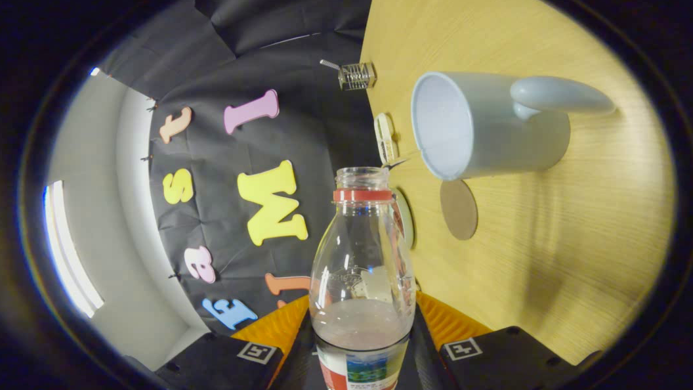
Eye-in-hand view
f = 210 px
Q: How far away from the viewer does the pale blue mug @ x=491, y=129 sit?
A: 86 mm
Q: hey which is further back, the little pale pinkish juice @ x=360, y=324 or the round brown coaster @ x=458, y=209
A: The round brown coaster
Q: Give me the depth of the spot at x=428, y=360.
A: 56 mm
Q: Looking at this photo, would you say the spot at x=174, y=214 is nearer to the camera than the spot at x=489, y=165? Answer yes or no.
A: No
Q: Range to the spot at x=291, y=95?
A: 793 mm
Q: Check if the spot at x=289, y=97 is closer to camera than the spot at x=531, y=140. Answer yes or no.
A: No
